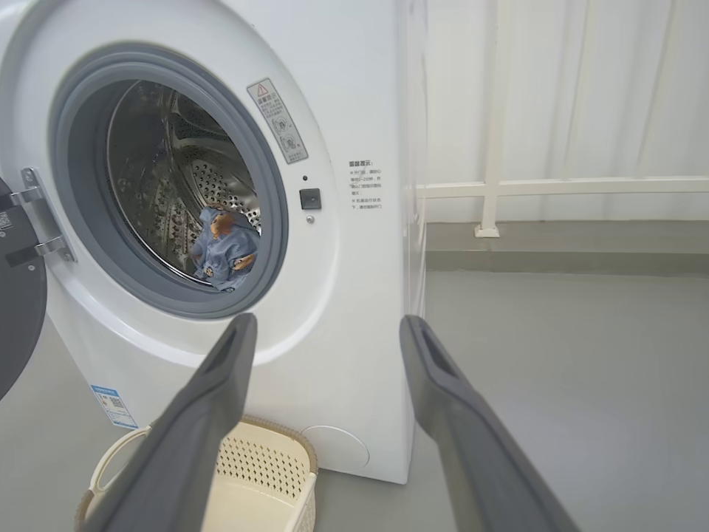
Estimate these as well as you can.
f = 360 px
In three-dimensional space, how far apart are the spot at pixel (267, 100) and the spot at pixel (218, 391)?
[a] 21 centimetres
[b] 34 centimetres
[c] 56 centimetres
b

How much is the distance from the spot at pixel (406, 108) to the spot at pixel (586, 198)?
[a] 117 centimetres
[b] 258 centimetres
a

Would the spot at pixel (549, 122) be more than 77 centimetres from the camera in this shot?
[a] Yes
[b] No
a

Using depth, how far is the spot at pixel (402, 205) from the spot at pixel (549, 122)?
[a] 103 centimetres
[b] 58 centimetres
a

